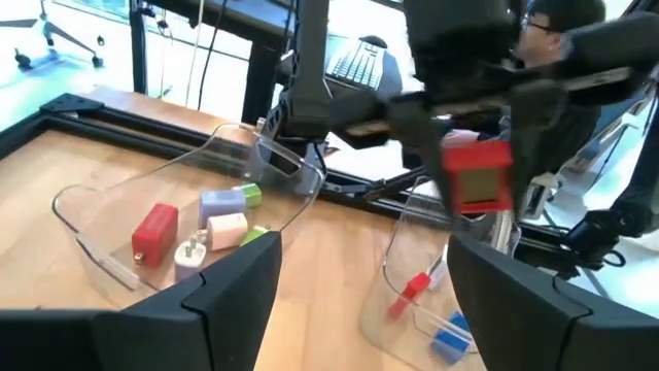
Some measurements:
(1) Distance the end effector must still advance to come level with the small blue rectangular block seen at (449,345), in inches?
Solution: around 8.0 inches
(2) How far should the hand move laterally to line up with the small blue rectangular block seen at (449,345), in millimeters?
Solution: right by 124 millimeters
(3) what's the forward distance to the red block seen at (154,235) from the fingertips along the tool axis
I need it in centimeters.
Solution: around 22.5 centimeters
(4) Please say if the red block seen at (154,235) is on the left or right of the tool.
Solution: left
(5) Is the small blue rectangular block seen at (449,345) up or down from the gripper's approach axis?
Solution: down
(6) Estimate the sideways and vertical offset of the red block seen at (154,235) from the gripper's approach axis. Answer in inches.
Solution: left by 8.1 inches, down by 4.6 inches
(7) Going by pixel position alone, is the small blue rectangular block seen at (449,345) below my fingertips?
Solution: yes
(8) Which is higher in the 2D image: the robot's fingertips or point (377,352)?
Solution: the robot's fingertips
